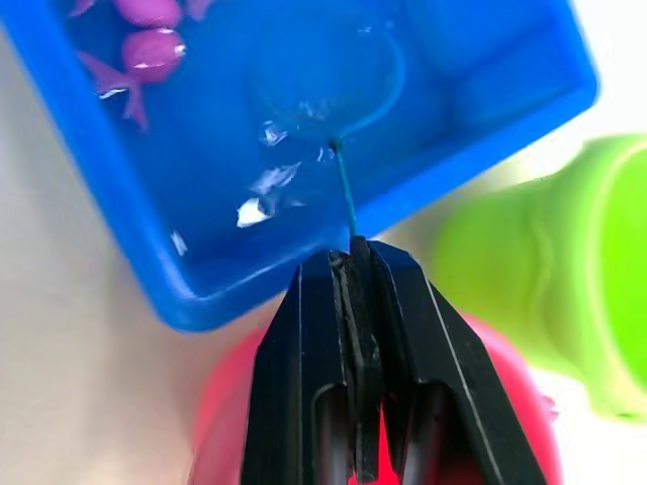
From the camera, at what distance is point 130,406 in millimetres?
156

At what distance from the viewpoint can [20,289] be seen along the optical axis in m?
0.145

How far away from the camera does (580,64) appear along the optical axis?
0.557 feet

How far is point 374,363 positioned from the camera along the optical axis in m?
0.061

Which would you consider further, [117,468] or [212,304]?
[117,468]

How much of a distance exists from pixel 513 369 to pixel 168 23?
17.5 cm

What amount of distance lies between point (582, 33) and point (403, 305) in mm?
174

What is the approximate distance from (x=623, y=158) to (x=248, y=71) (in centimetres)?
15.1

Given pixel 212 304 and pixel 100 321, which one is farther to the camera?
pixel 100 321

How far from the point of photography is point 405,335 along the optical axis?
0.199 feet

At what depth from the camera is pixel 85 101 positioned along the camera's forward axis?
0.097m

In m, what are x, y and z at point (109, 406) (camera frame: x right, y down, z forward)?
(-0.082, 0.065, 0.153)

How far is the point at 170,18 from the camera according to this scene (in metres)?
0.153

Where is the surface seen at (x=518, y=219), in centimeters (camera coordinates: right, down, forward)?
(8.6, -0.8, 17.3)

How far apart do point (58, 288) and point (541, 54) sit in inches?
9.01

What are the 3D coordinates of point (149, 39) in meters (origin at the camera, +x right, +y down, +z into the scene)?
(-0.065, -0.075, 0.150)

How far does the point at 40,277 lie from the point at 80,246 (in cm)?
1.7

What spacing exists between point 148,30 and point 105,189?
8.8 cm

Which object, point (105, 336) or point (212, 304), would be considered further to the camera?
point (105, 336)

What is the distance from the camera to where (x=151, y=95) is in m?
0.155

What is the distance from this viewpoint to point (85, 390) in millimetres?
150
